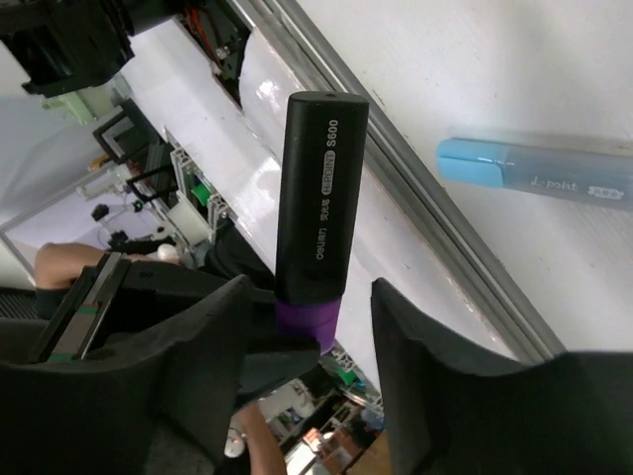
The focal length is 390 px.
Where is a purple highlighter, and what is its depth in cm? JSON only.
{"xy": [326, 124], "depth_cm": 12.9}
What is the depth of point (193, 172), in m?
0.835
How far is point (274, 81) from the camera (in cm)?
33.0
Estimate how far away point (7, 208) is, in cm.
259.0
